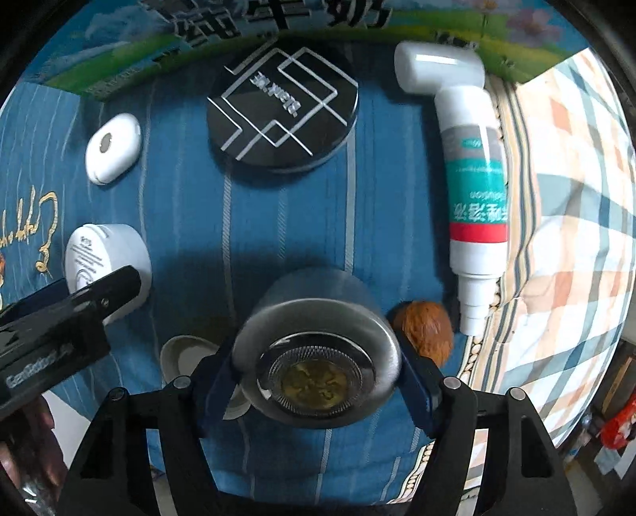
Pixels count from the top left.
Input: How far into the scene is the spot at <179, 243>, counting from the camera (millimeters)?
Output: ~141 millimeters
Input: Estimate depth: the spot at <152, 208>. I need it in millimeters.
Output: ~137 millimeters
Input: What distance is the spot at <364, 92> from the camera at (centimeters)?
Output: ~11.5 centimeters
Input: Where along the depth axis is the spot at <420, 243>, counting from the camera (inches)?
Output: ~5.3 inches
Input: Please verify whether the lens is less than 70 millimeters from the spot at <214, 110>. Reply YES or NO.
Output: NO
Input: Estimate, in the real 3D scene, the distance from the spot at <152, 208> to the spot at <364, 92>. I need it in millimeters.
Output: ~156 millimeters
